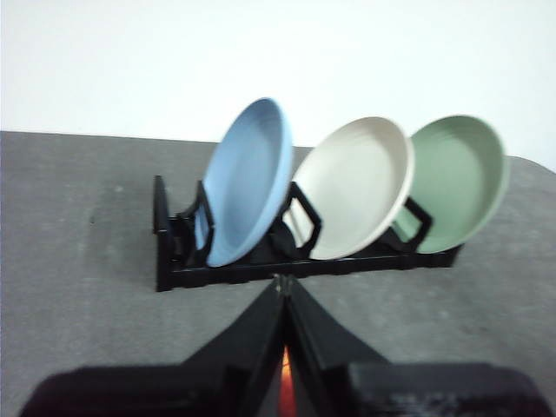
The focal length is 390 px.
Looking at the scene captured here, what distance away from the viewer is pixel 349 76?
80.4 cm

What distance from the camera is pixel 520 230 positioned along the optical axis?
0.70 meters

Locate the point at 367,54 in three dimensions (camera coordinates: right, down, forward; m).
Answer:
(0.166, -0.309, 0.789)

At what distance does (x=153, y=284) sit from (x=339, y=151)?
1.003ft

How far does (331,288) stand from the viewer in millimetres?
479

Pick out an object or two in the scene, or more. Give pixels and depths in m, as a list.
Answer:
- white plate (360, 198): 0.504 m
- blue plate (249, 178): 0.475 m
- rack (175, 261): 0.440 m

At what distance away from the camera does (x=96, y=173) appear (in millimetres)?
605

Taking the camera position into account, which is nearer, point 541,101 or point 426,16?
point 426,16

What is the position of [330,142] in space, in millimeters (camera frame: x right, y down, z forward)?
(67, -97, 569)

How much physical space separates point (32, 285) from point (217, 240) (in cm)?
18.9

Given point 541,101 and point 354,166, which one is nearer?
point 354,166

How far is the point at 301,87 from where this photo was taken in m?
0.79

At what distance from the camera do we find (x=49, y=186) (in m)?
0.55

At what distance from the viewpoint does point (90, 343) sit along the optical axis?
35.4 centimetres

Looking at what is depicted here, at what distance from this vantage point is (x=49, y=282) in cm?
40.4

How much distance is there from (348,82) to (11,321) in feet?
2.27

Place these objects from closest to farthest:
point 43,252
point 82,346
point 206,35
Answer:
1. point 82,346
2. point 43,252
3. point 206,35

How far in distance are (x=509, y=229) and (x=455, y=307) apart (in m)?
0.29
